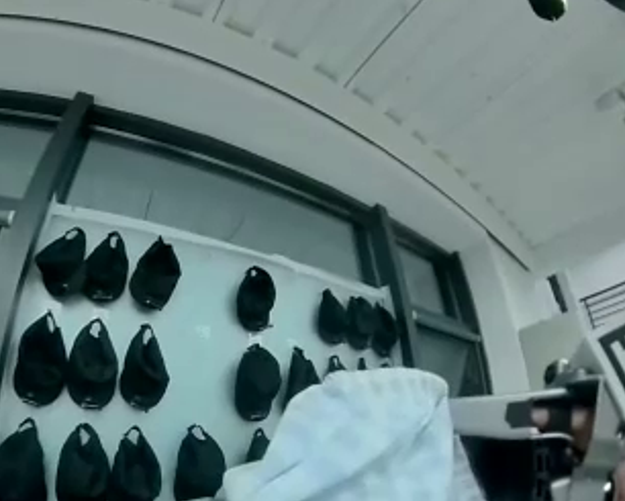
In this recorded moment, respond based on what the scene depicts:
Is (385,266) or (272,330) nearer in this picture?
(272,330)

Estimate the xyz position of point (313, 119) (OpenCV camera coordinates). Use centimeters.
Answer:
(1.9, -61.9, 150.1)

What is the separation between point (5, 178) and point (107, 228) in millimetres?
522

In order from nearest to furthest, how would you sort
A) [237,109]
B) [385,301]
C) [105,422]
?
[105,422] → [237,109] → [385,301]

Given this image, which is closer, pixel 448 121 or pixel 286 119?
pixel 286 119

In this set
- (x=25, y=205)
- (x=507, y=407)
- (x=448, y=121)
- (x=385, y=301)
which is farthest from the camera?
(x=448, y=121)

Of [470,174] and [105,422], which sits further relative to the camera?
[470,174]

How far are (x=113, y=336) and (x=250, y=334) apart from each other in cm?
49.0

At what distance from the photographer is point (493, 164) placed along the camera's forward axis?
7.086 ft

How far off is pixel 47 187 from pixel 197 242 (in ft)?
1.874

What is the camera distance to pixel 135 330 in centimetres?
82.8

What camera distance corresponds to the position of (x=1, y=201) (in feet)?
2.227

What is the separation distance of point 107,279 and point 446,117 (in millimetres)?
1960

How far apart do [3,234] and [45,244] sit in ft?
0.477

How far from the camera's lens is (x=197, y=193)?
4.590 feet

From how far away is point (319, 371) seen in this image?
3.887 ft

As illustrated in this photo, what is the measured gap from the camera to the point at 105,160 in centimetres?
119.1

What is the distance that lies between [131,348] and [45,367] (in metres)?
0.252

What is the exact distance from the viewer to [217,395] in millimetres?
877

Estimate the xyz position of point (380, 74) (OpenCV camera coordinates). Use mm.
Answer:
(375, -916, 1629)

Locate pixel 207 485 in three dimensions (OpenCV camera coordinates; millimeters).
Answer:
(-261, 626, 627)

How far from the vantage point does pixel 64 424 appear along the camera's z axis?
55.3 cm

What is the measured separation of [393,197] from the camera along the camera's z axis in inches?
78.16
